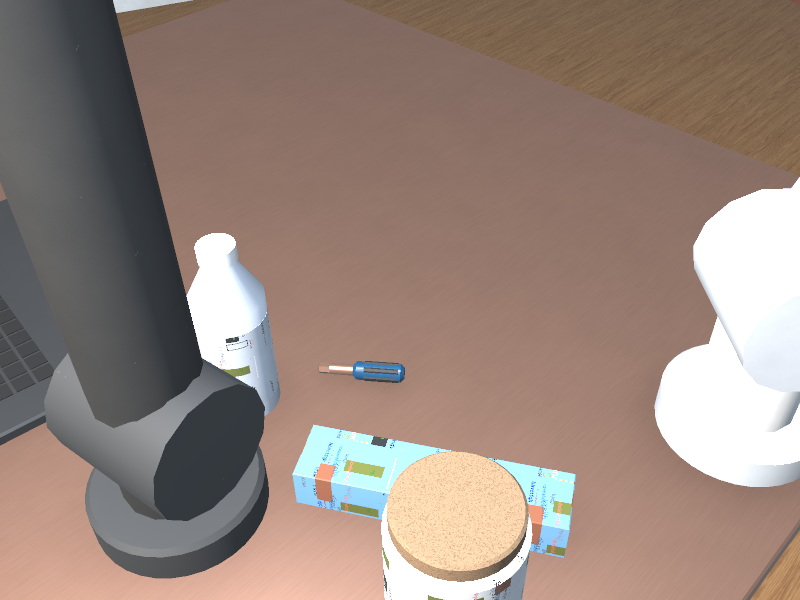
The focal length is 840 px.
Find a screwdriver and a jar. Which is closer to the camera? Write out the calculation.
Screwdriver: pixel (367, 370), depth ≈ 72.7 cm
Jar: pixel (455, 531), depth ≈ 47.1 cm
Depths: 47.1 < 72.7
Closer: jar
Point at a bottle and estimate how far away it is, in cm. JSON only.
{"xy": [233, 317], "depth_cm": 63.0}
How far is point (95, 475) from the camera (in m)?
0.623
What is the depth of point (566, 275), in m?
0.845
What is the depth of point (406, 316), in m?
0.802
